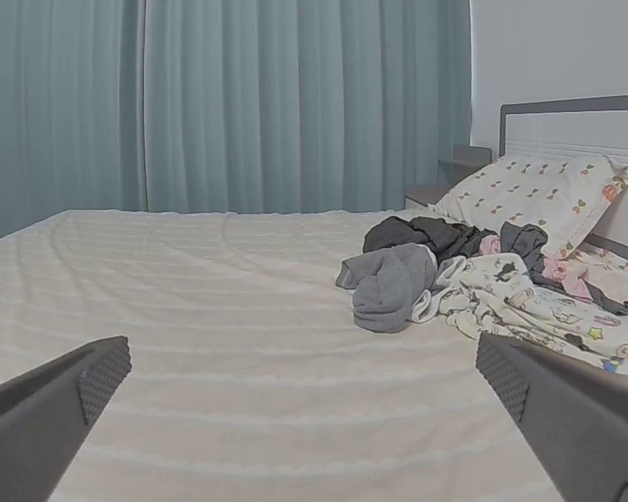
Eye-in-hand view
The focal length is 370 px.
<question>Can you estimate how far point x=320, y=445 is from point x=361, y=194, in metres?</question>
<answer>That's roughly 1.54 m.</answer>
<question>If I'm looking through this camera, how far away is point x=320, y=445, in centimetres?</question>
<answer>Maybe 44 cm.</answer>
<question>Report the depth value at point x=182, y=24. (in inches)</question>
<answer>Around 58 in.</answer>
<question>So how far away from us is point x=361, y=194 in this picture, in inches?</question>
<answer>Its depth is about 74 in.</answer>
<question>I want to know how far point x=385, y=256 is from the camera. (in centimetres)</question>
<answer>Maybe 82 cm.</answer>
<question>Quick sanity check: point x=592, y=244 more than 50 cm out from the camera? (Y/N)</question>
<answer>Y.</answer>
